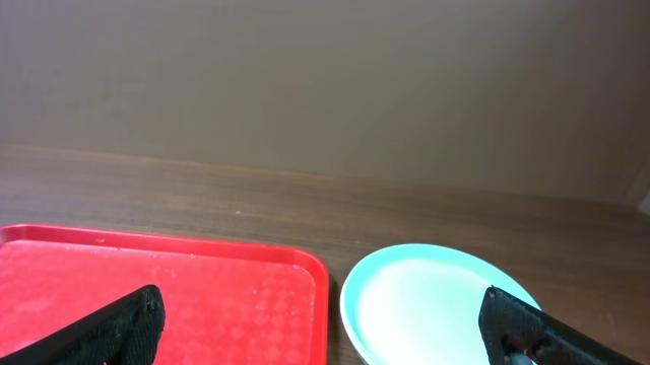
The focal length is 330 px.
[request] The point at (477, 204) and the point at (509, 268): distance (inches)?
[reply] about 6.8 inches
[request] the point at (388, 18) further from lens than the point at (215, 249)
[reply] yes
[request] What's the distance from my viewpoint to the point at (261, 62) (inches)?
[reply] about 21.8 inches
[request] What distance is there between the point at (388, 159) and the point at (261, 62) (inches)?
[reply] about 11.1 inches
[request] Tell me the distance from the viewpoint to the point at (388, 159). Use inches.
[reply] about 24.0 inches
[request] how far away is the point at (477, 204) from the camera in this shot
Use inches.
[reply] about 22.4 inches
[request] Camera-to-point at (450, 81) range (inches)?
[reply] about 21.4 inches
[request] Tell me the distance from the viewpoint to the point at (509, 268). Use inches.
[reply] about 16.3 inches
